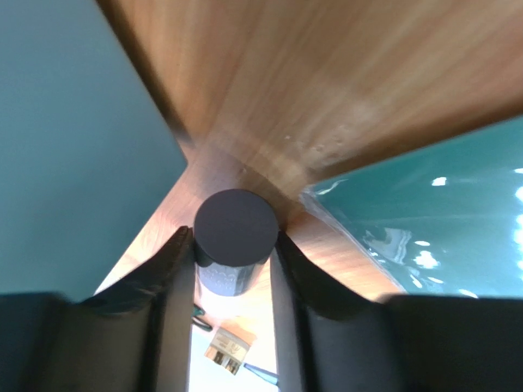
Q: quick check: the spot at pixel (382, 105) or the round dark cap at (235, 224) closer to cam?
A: The spot at pixel (382, 105) is closest.
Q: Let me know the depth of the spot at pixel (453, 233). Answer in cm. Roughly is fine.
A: It's 9 cm away.
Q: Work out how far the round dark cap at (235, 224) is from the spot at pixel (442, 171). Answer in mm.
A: It comes to 70 mm.
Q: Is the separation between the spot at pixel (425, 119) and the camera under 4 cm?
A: No.
